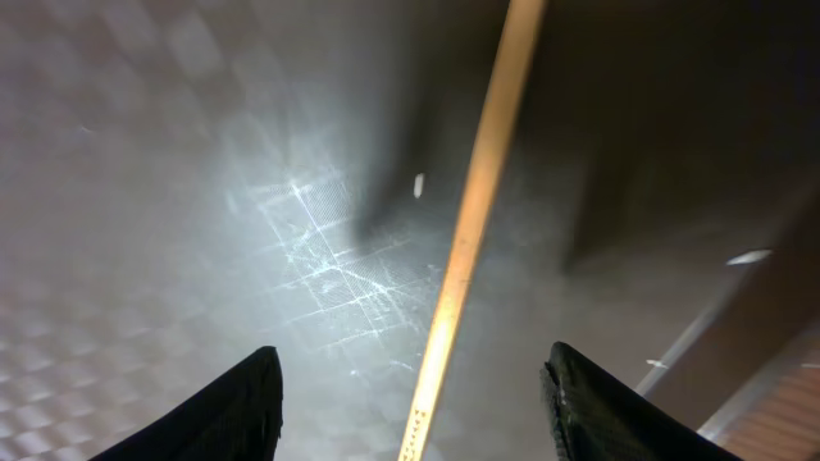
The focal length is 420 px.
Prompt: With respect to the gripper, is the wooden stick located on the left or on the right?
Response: Right.

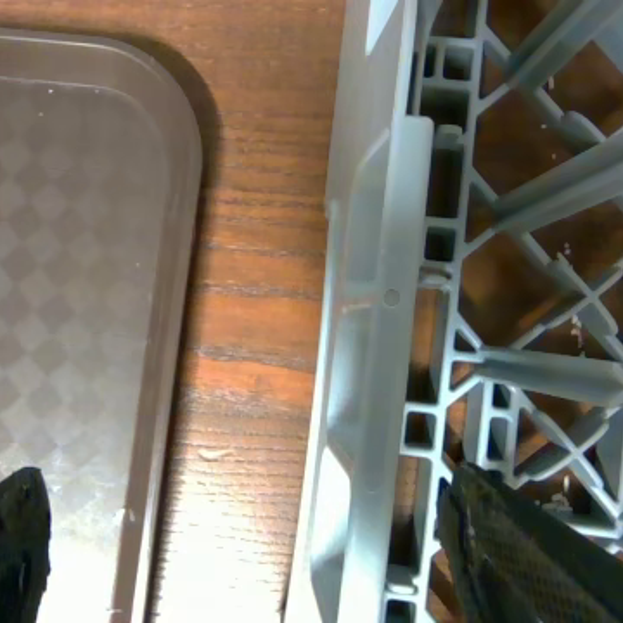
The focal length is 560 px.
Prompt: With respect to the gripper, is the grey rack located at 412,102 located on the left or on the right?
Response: Right.

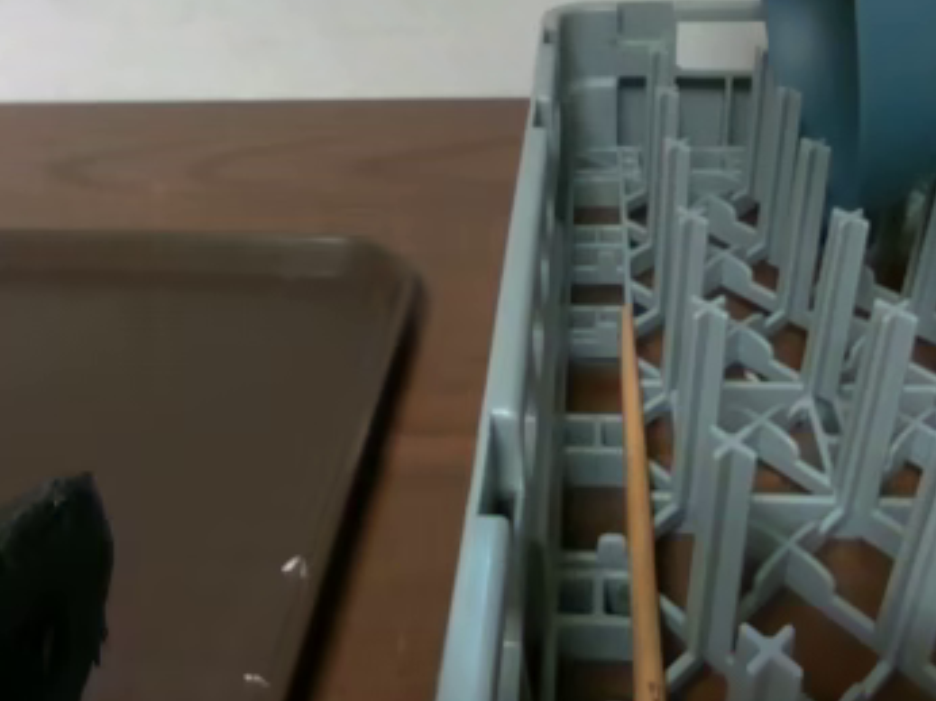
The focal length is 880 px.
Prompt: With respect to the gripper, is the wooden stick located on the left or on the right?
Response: Right.

